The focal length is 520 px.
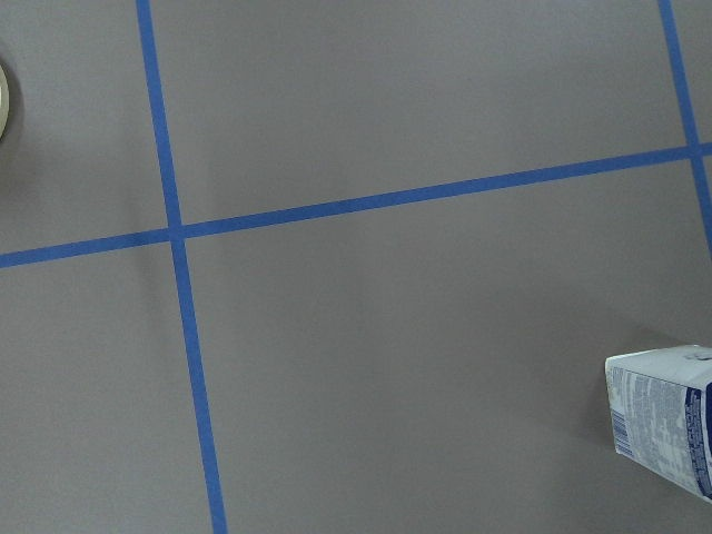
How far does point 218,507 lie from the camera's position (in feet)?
1.231

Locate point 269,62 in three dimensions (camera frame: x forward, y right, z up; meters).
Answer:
(0.394, -0.066, 0.158)

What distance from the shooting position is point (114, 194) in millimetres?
385

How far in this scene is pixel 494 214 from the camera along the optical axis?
0.393 meters

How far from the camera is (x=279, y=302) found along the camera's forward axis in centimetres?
38.4

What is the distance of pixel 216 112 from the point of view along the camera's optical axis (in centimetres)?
39.1

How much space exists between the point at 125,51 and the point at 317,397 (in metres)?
0.298

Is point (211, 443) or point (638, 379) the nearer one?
point (638, 379)

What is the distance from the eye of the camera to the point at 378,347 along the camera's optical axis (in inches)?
15.15

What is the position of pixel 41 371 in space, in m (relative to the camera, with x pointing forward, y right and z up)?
(0.377, -0.230, -0.074)

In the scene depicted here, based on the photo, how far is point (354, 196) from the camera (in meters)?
0.390

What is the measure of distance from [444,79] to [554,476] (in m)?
0.310

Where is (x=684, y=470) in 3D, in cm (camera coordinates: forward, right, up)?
(30.4, 19.4, -11.8)

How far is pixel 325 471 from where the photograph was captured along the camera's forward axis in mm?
379

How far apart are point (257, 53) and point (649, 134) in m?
0.307

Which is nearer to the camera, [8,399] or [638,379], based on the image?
[638,379]

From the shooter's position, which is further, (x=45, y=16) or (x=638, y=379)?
(x=45, y=16)

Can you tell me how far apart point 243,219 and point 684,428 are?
31.7cm

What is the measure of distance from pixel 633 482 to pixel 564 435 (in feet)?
0.206

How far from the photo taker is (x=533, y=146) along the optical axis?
39.6cm

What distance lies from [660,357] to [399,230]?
201 millimetres
